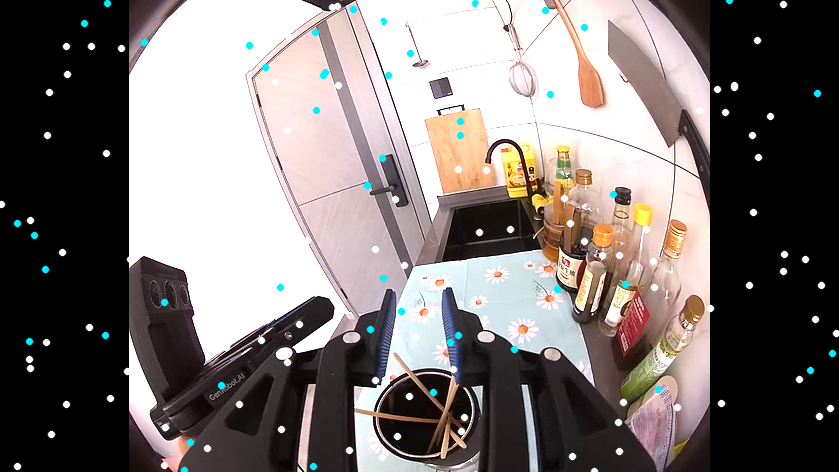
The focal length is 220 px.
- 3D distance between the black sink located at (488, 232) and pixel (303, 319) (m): 0.968
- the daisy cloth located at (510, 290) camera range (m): 0.477
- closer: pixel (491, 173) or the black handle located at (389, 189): pixel (491, 173)
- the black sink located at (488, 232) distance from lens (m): 1.002
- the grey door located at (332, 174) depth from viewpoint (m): 1.171
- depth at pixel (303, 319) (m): 0.127
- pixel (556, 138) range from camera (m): 0.591
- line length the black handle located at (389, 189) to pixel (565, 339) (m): 0.992
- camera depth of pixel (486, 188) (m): 0.975
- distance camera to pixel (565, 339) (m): 0.315
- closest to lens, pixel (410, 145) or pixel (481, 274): pixel (481, 274)
